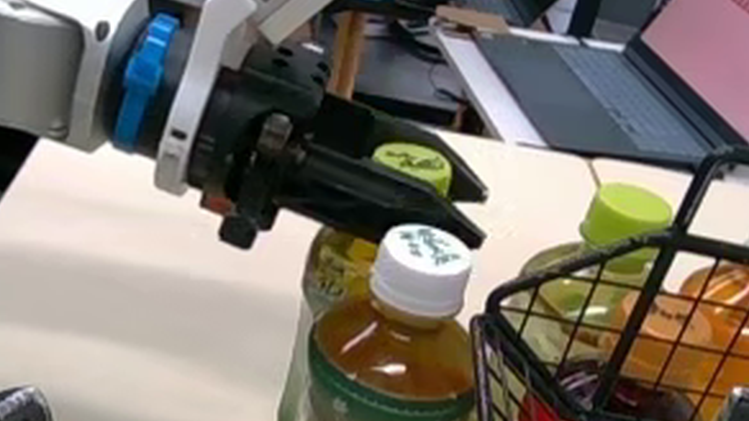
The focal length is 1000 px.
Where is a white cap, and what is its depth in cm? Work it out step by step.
Location: (424, 268)
Edge pixels: (377, 260), (464, 282)
Size in the image = √((464 − 377)² + (282 − 260)²) = 90 px
Actual size ≈ 2.7 cm
Depth = focal length × actual size / size in the image = 1000 × 2.7 / 90 = 30.0 cm
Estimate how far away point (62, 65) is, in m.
0.332
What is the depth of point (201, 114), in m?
0.331
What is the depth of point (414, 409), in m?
0.309
